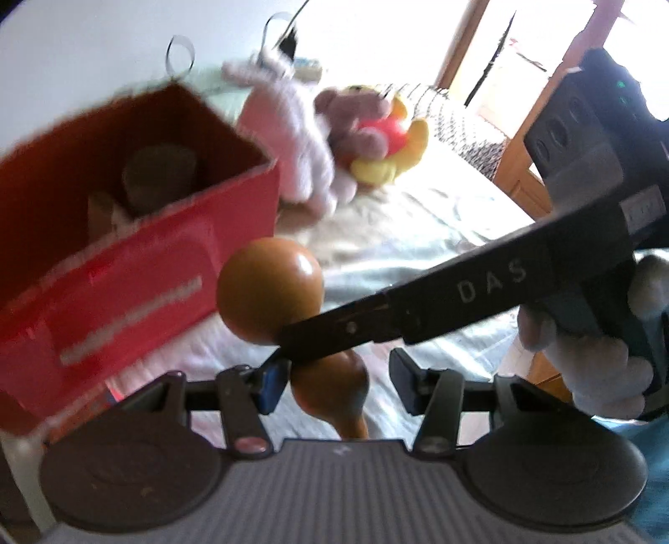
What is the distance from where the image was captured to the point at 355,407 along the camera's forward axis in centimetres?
13.0

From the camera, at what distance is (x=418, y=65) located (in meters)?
1.060

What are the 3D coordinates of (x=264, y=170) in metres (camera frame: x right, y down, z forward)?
(-0.050, -0.068, 0.181)

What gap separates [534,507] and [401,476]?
0.028 m

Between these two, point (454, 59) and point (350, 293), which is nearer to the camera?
point (350, 293)

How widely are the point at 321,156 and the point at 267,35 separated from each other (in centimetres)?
58.4

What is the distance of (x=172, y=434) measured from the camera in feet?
0.186

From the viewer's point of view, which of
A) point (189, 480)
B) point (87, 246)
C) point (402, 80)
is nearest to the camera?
point (189, 480)

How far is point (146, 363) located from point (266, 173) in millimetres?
172

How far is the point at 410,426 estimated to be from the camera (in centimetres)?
23.4

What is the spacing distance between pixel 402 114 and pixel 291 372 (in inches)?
14.79

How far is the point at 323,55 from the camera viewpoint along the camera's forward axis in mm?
746

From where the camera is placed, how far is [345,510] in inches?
1.69

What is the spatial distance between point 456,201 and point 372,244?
0.178 metres

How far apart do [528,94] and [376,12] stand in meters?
1.596

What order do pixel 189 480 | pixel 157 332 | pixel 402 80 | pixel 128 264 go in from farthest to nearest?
pixel 402 80 → pixel 157 332 → pixel 128 264 → pixel 189 480

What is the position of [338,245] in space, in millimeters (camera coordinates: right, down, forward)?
(-7, -37, 333)

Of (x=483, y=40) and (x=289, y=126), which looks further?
(x=483, y=40)

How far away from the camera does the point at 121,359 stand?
192 mm

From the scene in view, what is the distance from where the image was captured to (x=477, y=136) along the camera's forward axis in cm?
98.7

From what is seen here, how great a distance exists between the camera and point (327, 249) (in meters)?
0.327

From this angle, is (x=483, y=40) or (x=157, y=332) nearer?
(x=157, y=332)

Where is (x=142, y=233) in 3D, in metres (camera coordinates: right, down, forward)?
(-0.110, -0.025, 0.142)
